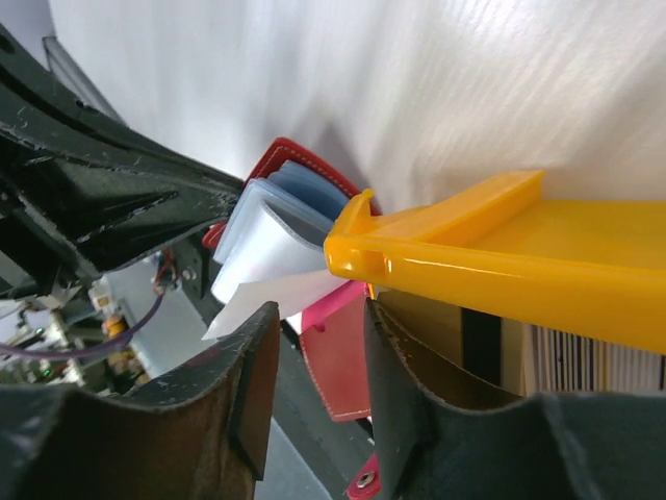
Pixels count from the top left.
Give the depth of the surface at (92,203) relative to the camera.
I'd say 18.2 centimeters.
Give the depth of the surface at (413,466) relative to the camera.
I'd say 6.9 centimeters.
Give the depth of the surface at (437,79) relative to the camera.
I'd say 14.6 centimeters.
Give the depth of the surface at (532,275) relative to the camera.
I'd say 6.6 centimeters.
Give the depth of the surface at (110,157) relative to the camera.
I'd say 16.7 centimeters.
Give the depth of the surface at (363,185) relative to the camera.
I'd say 19.4 centimeters.
